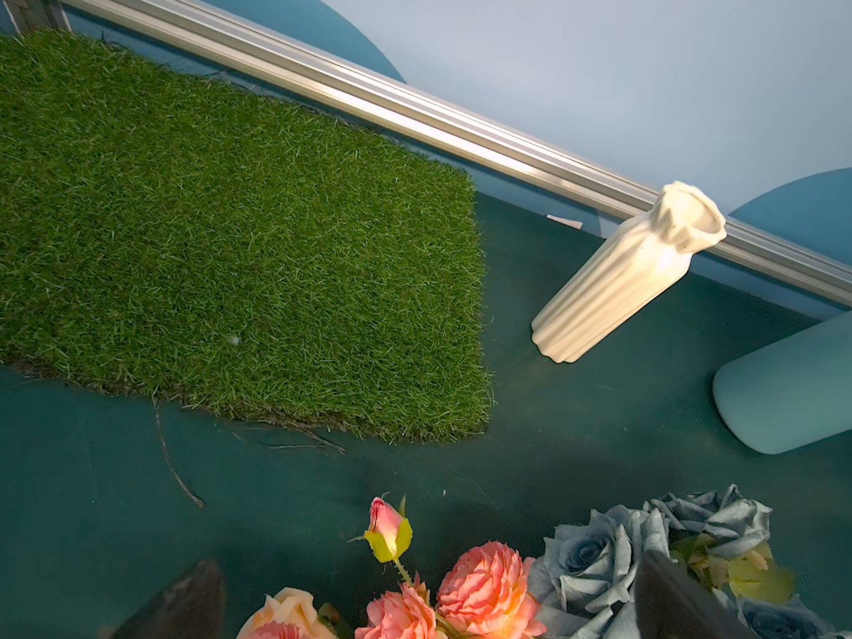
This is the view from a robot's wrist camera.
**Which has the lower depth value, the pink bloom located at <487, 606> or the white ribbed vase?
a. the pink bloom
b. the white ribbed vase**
a.

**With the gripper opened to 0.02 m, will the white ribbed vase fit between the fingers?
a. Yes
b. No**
b.

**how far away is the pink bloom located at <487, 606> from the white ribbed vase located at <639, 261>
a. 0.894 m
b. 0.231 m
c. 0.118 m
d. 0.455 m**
b.

